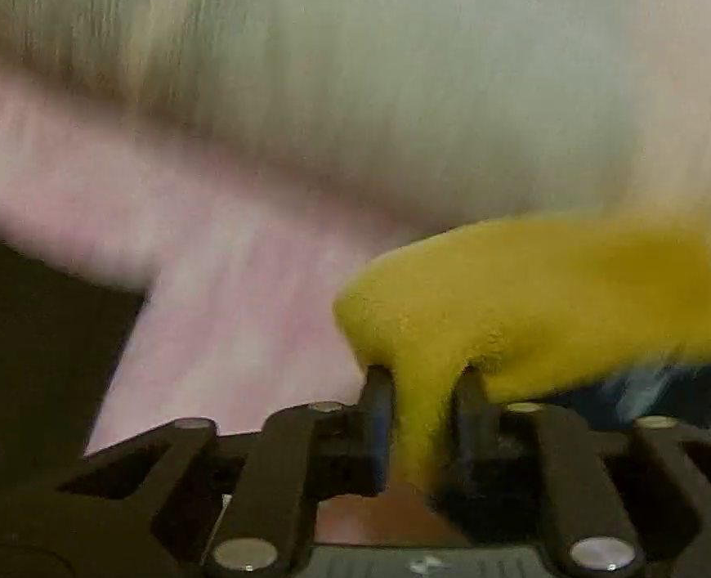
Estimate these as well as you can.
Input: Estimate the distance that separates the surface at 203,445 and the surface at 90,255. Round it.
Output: Roughly 22 cm.
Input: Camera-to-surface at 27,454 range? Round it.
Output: Maybe 20 cm.
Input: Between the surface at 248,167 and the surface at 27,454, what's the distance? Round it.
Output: Looks like 17 cm.
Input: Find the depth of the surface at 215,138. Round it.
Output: Maybe 29 cm.
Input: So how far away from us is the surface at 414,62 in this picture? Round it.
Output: The surface at 414,62 sits about 26 cm away.
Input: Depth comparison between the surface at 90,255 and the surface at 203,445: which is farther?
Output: The surface at 90,255 is deeper.
